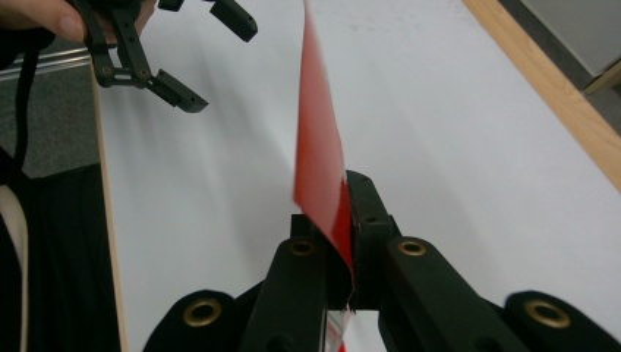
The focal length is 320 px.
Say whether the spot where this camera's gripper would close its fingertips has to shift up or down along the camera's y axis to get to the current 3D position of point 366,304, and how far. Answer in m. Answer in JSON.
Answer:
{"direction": "down", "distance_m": 0.026}

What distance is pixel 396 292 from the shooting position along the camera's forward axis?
0.214 feet

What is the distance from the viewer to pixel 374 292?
0.261ft

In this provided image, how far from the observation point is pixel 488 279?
0.940 ft

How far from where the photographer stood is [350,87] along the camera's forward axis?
1.230 ft

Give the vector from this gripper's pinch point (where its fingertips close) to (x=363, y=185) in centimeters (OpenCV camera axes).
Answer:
(0.9, -0.3, -0.9)

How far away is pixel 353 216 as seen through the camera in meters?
0.08

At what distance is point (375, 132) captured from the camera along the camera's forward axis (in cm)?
34.8

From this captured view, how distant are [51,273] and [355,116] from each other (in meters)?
0.36

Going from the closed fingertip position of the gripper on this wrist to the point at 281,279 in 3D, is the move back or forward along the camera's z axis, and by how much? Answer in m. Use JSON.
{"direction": "back", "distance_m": 0.050}

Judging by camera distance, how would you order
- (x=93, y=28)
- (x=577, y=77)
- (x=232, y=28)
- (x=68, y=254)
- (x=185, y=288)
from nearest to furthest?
1. (x=93, y=28)
2. (x=185, y=288)
3. (x=232, y=28)
4. (x=68, y=254)
5. (x=577, y=77)

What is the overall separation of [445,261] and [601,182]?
1.312 ft

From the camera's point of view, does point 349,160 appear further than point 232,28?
Yes

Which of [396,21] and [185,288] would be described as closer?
[185,288]

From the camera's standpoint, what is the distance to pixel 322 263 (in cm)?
6.8

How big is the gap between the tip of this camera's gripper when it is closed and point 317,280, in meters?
0.05

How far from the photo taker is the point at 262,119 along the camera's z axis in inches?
13.55

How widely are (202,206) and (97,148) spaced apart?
2.940 feet

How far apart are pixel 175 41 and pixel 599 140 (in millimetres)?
537

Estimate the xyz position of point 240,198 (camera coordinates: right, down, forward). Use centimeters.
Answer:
(-6.5, 2.2, 30.1)

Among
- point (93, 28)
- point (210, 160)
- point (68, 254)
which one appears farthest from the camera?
point (68, 254)

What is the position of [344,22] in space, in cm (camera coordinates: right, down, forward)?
(4.7, -20.4, 42.4)

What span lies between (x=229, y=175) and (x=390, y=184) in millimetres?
161

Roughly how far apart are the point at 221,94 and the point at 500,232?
0.32 meters

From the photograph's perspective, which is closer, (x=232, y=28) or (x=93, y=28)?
(x=93, y=28)

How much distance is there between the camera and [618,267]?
0.989ft

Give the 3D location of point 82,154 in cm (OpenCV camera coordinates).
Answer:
(-69.9, -6.4, 97.2)
